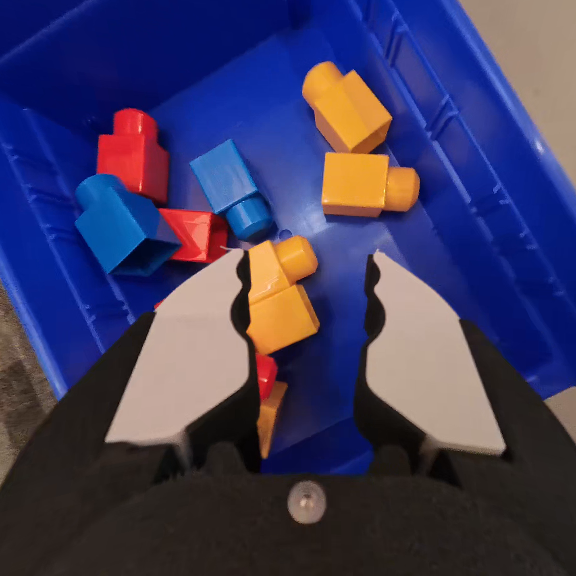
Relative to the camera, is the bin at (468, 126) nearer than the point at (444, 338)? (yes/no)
no
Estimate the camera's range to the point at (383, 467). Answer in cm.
5.7 cm
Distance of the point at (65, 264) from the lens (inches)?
6.8 in
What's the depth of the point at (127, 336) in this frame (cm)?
8.6 cm
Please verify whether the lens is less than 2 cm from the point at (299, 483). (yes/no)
no
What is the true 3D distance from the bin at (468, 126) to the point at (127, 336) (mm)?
155 mm
